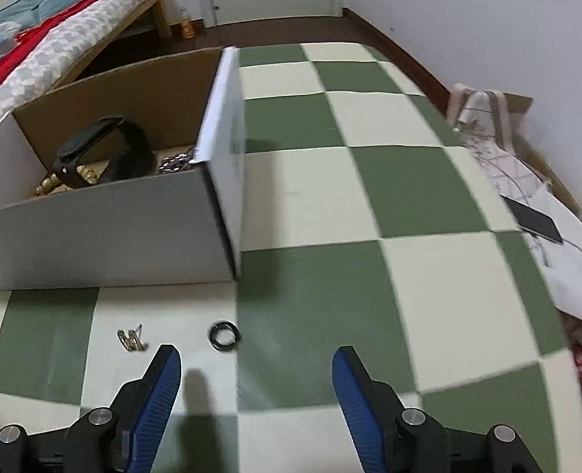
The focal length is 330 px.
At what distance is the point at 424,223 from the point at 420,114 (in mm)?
125

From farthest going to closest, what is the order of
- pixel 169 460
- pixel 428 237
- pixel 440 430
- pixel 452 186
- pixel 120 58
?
pixel 120 58 → pixel 452 186 → pixel 428 237 → pixel 169 460 → pixel 440 430

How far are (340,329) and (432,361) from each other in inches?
1.77

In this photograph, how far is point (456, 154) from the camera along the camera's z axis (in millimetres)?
216

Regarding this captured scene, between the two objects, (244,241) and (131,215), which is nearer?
(131,215)

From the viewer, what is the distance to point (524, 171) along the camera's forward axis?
598mm

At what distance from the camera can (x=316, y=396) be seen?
12.0 centimetres

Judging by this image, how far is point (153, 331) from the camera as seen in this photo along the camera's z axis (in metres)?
0.14

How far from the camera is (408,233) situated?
6.71 inches

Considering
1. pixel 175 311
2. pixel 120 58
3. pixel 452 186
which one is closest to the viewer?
pixel 175 311

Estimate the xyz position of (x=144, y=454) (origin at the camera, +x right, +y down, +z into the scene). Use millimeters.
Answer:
(-34, 52, 59)

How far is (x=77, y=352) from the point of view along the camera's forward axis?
5.07 inches

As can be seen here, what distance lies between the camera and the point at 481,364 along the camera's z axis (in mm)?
125

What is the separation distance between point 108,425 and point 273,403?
7.4cm

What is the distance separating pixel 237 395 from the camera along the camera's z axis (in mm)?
120

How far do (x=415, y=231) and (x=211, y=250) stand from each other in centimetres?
10.9

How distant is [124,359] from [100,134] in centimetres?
12.5

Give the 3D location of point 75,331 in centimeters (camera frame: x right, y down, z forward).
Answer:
(-11.0, 4.7, 13.6)

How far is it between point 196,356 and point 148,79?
0.17 metres

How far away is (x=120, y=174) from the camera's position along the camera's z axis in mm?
184

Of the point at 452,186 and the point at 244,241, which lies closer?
the point at 244,241

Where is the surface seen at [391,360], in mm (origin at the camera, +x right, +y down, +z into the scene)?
(44, 52, 128)

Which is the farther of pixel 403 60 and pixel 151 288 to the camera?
pixel 403 60
